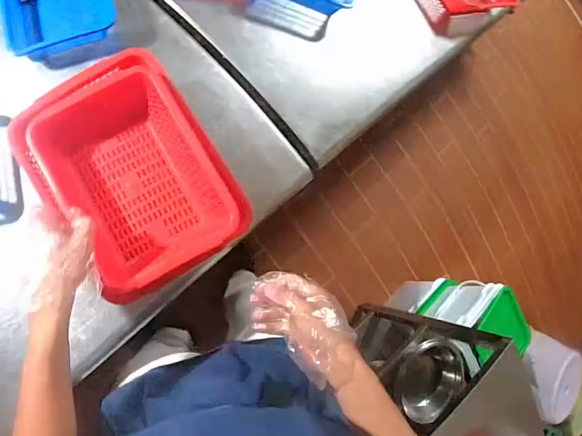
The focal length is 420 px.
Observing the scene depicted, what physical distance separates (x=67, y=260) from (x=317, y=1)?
2.087ft

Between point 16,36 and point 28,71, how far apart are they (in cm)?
6.7

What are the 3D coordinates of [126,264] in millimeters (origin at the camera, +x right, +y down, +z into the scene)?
(-224, 61, 533)

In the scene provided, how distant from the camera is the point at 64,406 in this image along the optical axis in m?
0.357

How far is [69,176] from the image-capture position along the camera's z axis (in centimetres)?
52.7

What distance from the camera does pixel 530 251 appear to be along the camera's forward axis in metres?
2.134

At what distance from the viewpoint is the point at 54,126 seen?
49.0 centimetres

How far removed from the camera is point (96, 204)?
537 mm

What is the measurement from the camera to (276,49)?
0.722m

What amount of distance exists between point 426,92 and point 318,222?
948mm

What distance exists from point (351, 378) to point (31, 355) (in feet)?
1.163

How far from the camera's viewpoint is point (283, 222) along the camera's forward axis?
5.069 ft

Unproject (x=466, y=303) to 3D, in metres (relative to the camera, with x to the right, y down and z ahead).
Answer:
(0.591, 0.249, 1.269)

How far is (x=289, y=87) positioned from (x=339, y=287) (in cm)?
101.4

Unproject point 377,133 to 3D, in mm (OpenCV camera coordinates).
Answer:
(392, -379, 1791)

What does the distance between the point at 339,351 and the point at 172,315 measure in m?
0.916

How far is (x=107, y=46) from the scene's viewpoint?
0.595m

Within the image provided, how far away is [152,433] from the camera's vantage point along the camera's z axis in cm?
32.8
